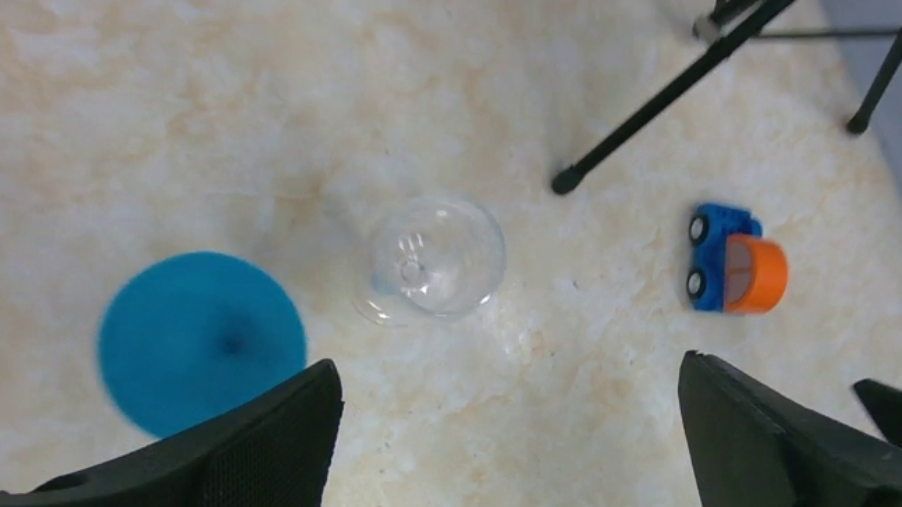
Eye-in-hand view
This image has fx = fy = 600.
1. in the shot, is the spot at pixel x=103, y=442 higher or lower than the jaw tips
lower
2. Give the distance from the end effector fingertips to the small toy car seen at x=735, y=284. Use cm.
38.2cm
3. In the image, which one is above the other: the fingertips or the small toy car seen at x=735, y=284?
the small toy car seen at x=735, y=284
